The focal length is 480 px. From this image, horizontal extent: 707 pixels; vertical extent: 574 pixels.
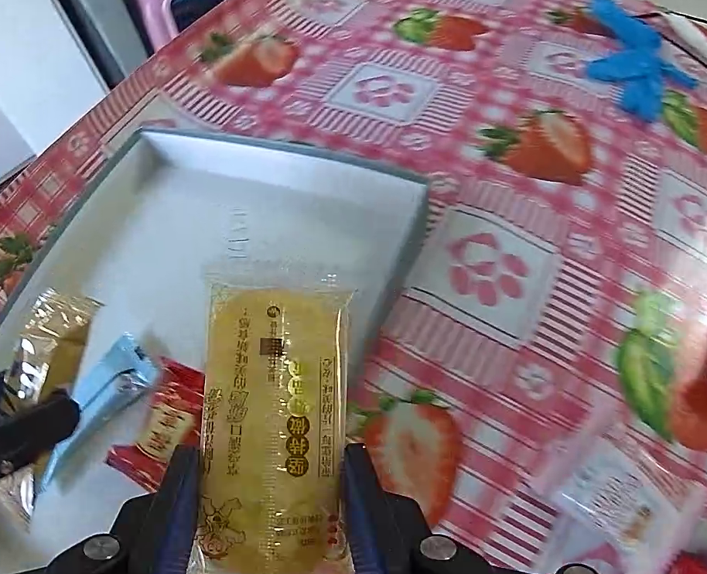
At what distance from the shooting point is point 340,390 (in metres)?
0.121

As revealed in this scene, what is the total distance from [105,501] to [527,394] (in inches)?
8.47

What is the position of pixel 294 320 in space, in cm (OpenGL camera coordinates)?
(-1.6, -0.9, -12.7)

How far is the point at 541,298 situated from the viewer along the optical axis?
9.51 inches

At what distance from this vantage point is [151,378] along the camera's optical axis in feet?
0.724

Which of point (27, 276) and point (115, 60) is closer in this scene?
point (27, 276)

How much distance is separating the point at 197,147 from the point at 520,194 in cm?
20.7

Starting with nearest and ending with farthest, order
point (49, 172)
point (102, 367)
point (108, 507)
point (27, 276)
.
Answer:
point (108, 507) → point (102, 367) → point (27, 276) → point (49, 172)

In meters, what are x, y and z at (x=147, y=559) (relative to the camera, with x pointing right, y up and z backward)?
(-0.034, -0.046, -0.066)

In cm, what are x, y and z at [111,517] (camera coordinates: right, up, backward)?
(-11.7, -11.3, -19.3)

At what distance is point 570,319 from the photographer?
23.4 cm

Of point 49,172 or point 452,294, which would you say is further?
point 49,172

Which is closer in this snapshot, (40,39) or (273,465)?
(273,465)

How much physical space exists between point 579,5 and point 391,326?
45.4cm

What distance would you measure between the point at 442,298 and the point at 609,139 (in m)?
0.192

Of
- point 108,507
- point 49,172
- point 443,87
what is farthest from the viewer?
point 443,87

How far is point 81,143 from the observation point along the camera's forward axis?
0.293m

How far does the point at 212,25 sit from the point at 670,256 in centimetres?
38.3

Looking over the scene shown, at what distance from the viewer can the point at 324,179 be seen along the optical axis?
0.274 metres

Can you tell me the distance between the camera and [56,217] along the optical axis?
0.946 feet

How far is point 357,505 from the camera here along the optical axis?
3.67 inches

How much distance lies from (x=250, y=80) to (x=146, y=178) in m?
0.128

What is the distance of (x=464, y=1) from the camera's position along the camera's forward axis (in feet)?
1.406
